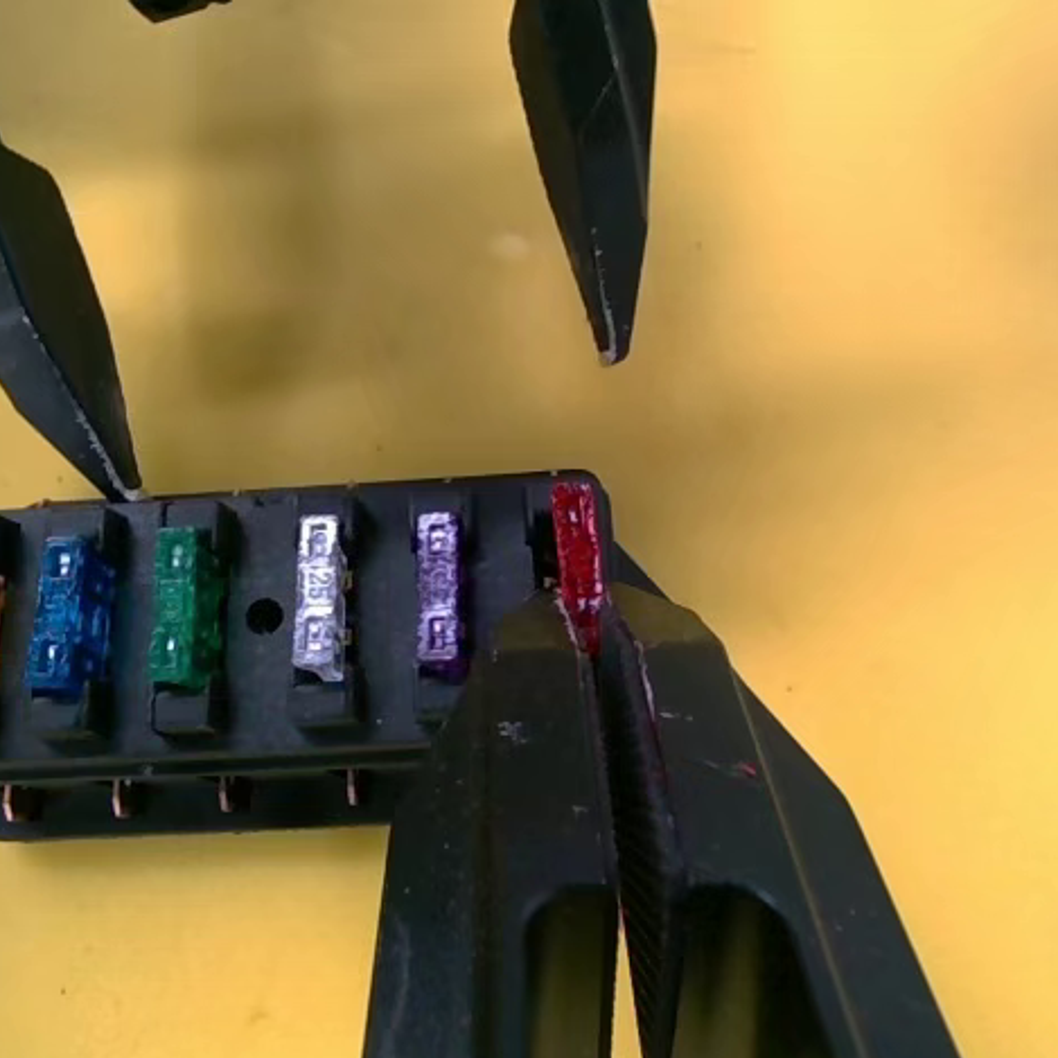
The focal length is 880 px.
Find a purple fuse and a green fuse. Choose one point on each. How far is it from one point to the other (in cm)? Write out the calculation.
Purple fuse: pixel (441, 529), depth ≈ 10.7 cm
Green fuse: pixel (183, 655), depth ≈ 10.4 cm
Difference across the image ≈ 3.4 cm
Depth difference = 10.7 - 10.4 = 0.3 cm
Straight-line distance = √(difference across the image² + depth difference²) = √(3.4² + 0.3²) = 3.4 cm
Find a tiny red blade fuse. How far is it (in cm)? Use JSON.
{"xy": [576, 513], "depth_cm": 10.7}
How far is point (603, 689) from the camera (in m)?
0.087
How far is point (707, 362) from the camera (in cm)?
15.2
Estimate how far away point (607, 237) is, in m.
0.122
